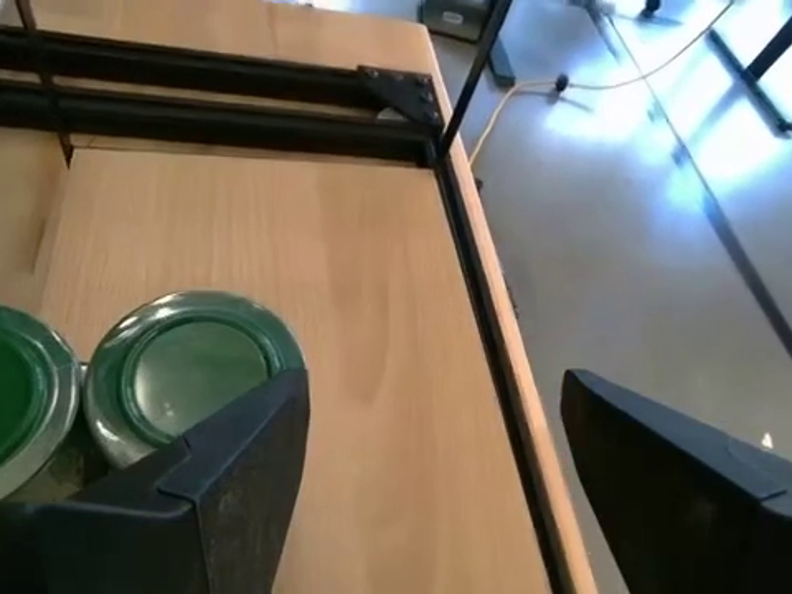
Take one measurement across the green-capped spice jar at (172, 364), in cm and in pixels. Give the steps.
Real size ~ 4.2 cm
Edge pixels: (86, 413), (267, 311)
Size in the image = sqrt((267 - 86)**2 + (413 - 311)**2) = 208 px
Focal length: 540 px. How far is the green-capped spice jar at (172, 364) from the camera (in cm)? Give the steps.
Depth = focal length * real size / size in the image = 540 * 4.2 / 208 = 10.9 cm
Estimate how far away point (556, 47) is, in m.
2.17
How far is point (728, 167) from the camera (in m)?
1.97
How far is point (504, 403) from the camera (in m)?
0.26
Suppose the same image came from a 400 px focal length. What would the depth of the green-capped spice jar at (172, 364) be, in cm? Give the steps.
Depth = focal length * real size / size in the image = 400 * 4.2 / 208 = 8.1 cm
